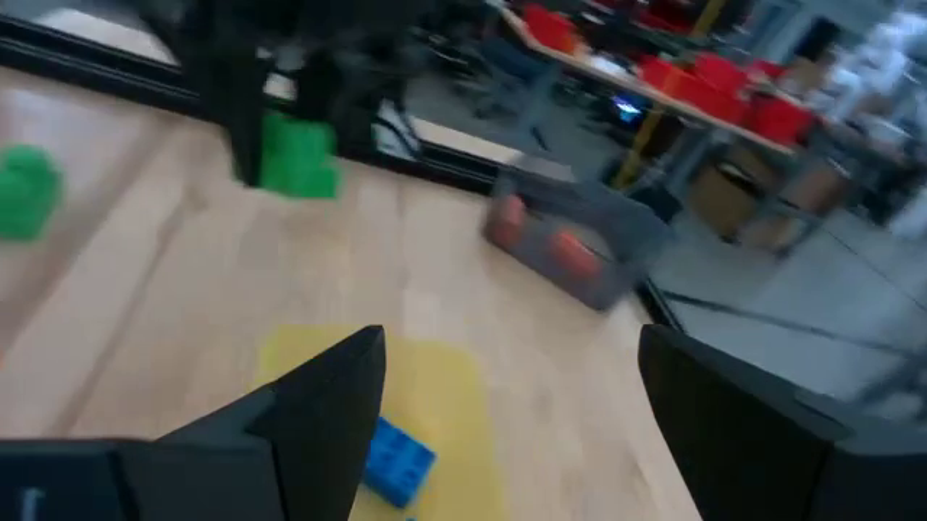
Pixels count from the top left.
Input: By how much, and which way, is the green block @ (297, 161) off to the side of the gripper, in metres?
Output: Left by 0.100 m
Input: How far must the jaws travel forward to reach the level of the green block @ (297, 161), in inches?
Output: 6.1 in
